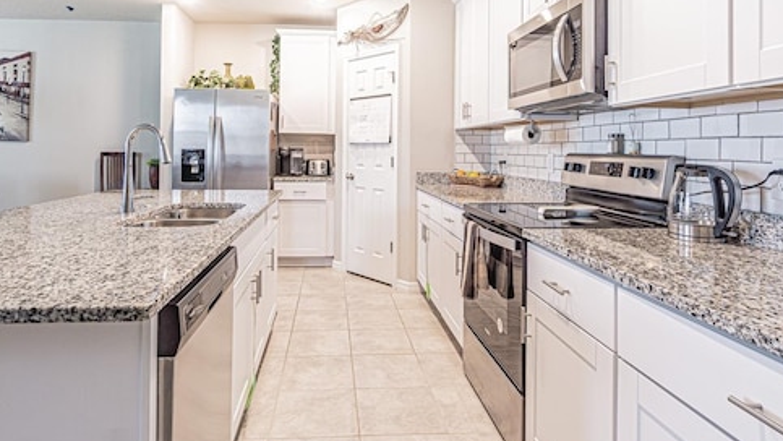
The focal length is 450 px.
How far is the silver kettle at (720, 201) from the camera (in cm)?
136.2
